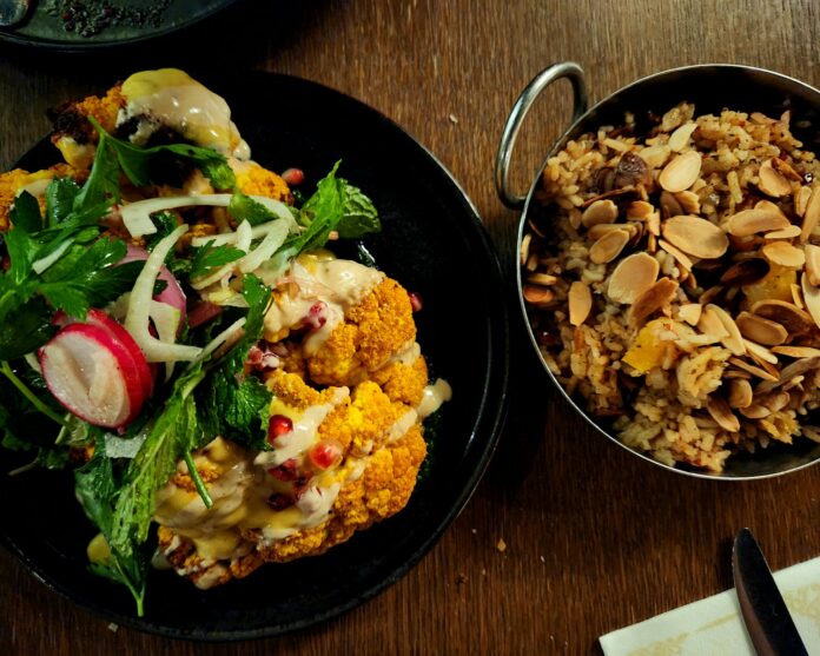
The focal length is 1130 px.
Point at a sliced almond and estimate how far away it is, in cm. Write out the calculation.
Pixel: (756, 222)
Edge pixels: (726, 226), (787, 218)
Size in the image = √((787 − 726)² + (226 − 218)²) = 62 px
Actual size ≈ 2.4 cm
Distance = focal length × actual size ÷ size in the image = 1130 × 2.4 ÷ 62 = 43.7 cm
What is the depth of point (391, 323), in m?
0.44
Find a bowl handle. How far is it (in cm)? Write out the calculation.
Pixel: (522, 114)
Edge pixels: (496, 191), (569, 61)
Size in the image = √((569 − 496)² + (191 − 61)²) = 149 px
Actual size ≈ 5.8 cm
Distance = focal length × actual size ÷ size in the image = 1130 × 5.8 ÷ 149 = 44.0 cm
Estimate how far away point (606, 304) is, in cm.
45.0
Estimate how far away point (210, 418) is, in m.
0.41
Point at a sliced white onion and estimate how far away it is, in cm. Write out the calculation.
Pixel: (145, 306)
Edge pixels: (154, 362), (160, 239)
Size in the image = √((160 − 154)² + (362 − 239)²) = 123 px
Actual size ≈ 4.4 cm
Distance = focal length × actual size ÷ size in the image = 1130 × 4.4 ÷ 123 = 40.4 cm
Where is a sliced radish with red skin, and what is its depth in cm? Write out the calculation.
Pixel: (92, 375)
Edge pixels: (54, 336), (133, 417)
Size in the image = √((133 − 54)² + (417 − 336)²) = 113 px
Actual size ≈ 3.9 cm
Distance = focal length × actual size ÷ size in the image = 1130 × 3.9 ÷ 113 = 39.0 cm
